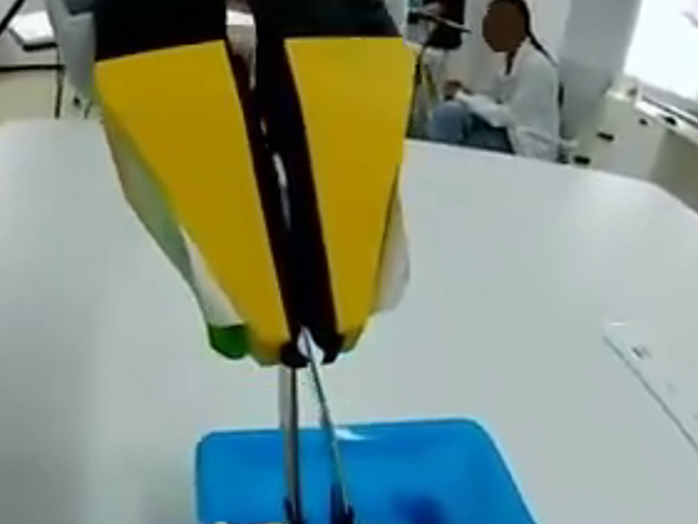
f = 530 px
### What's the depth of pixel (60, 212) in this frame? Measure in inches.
15.7 inches

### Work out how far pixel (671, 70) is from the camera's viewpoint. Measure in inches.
171.4 inches

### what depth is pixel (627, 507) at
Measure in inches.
9.7 inches

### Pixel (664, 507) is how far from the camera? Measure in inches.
9.8 inches

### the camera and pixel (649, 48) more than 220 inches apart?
no

